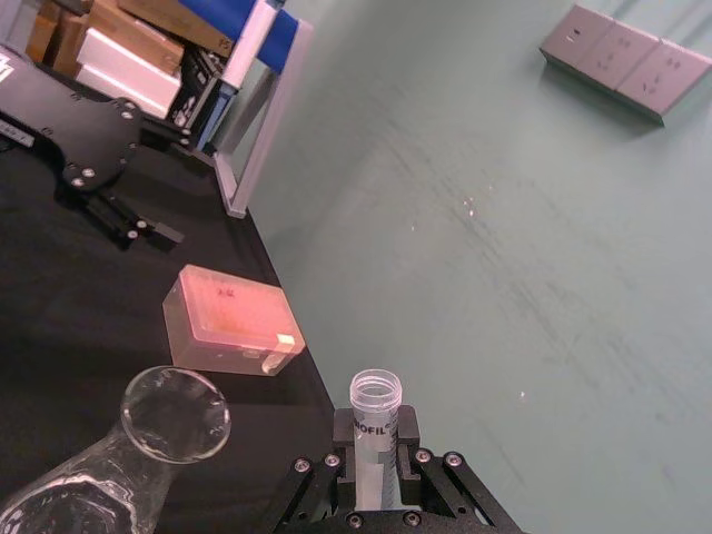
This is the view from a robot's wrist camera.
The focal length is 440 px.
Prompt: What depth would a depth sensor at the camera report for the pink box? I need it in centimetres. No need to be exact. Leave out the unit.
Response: 39

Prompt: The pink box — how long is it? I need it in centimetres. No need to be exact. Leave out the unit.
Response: 14

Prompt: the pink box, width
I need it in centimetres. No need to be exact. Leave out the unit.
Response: 9

